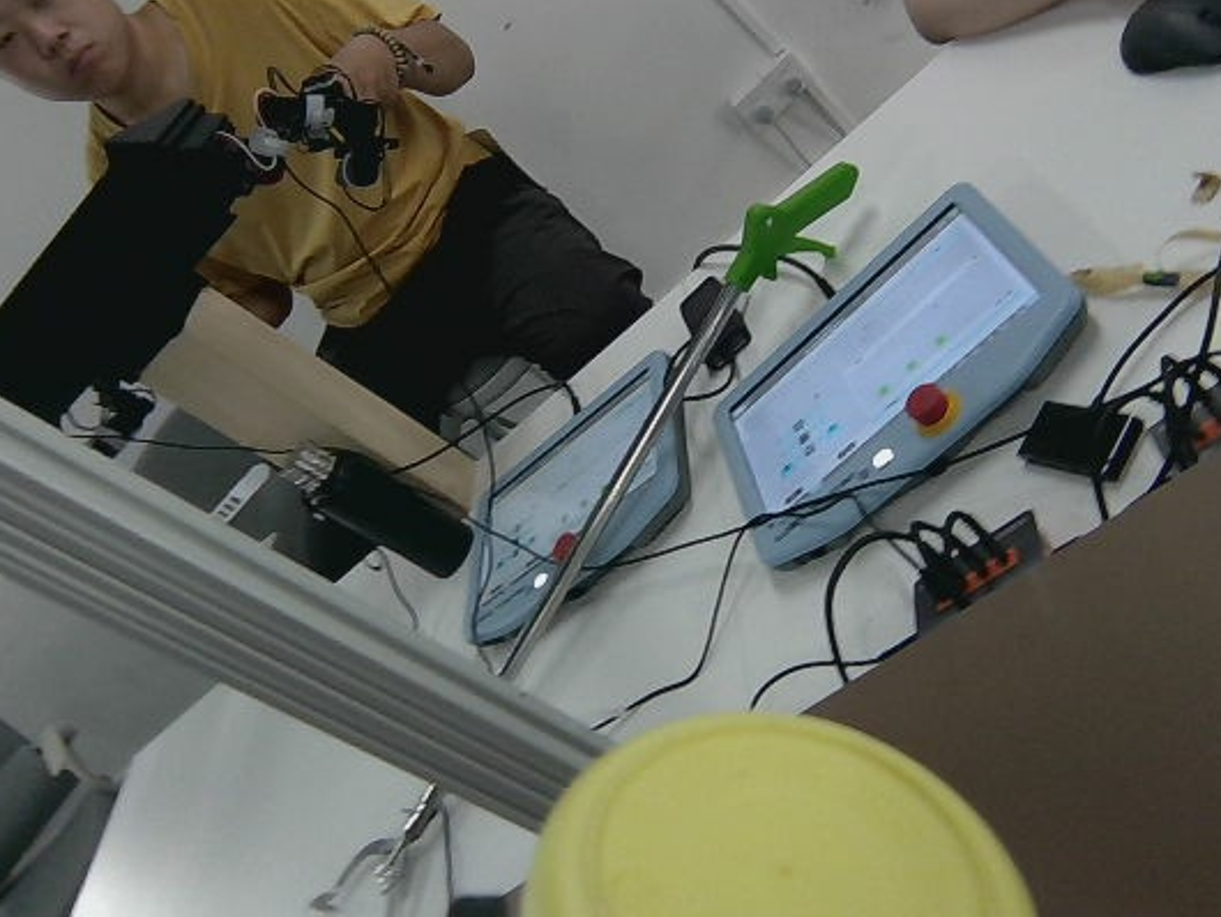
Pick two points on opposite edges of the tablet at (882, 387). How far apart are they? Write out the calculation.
Physical span: about 29.4 cm
Opposite edges: (746, 513), (1032, 249)
Span in the image = sqrt((1032 - 746)^2 + (513 - 249)^2) = 389 px
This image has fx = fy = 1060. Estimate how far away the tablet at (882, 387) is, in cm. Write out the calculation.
Distance from the camera = focal length * physical span / span in the image = 1060 * 29.4 / 389 = 80.1 cm
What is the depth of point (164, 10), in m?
1.481
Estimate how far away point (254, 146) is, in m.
1.057
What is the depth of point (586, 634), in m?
0.970
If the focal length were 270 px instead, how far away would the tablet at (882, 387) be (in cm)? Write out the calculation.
Distance from the camera = focal length * physical span / span in the image = 270 * 29.4 / 389 = 20.4 cm
